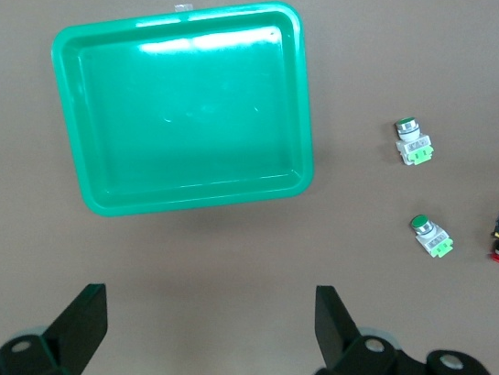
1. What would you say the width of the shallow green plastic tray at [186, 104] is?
Probably around 32.9 centimetres.
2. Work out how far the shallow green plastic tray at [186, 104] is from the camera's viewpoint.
Roughly 50.8 centimetres from the viewpoint.
